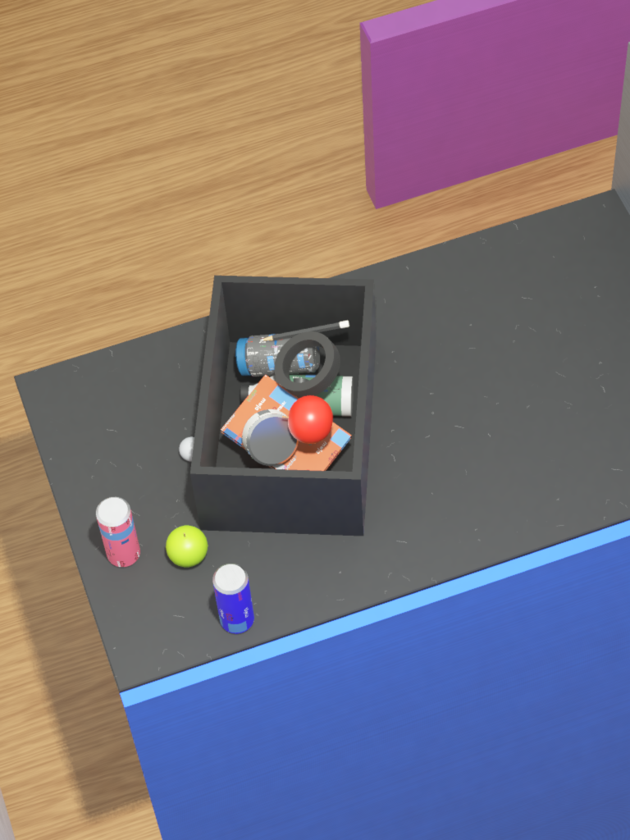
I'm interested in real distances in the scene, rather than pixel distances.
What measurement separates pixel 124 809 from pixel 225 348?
3.265ft

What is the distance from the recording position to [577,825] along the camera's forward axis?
3.33 meters

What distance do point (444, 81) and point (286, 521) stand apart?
1.48 m

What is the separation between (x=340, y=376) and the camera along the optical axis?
329.9cm

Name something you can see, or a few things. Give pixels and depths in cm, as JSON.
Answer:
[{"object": "can", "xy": [118, 531], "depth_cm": 309.7}]

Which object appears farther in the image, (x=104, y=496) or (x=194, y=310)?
(x=194, y=310)

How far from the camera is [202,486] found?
3110 mm

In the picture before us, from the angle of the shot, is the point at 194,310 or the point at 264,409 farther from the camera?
the point at 194,310

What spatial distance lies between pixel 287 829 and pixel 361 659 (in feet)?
1.55

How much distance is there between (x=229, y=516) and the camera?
125.17 inches

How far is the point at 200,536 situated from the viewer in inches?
124.22

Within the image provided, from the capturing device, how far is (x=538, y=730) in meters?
2.95

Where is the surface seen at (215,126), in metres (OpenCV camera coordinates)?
(-0.234, -0.689, 4.757)

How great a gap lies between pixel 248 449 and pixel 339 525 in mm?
186

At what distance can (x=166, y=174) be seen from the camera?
4.68 metres

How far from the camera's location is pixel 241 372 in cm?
329.6

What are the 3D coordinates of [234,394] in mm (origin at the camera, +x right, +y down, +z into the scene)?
(-134, -41, 3359)
